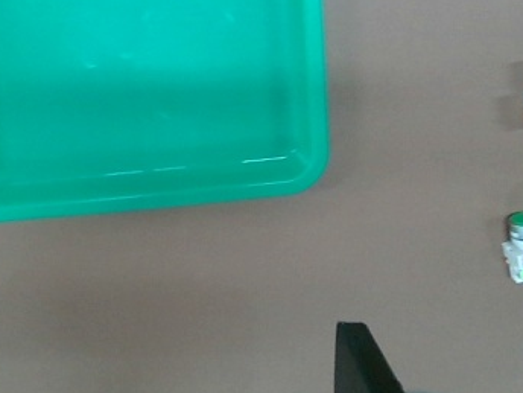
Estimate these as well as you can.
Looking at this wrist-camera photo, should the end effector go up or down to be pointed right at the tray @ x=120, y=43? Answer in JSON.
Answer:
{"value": "up"}
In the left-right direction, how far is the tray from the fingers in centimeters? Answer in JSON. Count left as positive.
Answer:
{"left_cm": 5.9}
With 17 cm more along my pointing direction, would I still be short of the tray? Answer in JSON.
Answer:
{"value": true}
